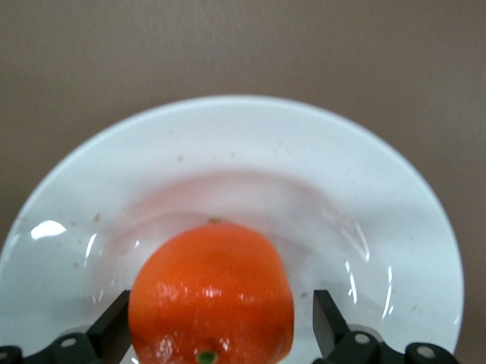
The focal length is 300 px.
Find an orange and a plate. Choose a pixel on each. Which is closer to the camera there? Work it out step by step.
Orange: at (211, 293), depth ≈ 11.1 cm
Plate: at (395, 227), depth ≈ 14.8 cm
Compare the depths: 11.1 < 14.8
Answer: orange
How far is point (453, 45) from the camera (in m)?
0.147
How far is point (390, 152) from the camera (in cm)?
13.4
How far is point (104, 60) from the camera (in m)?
0.144
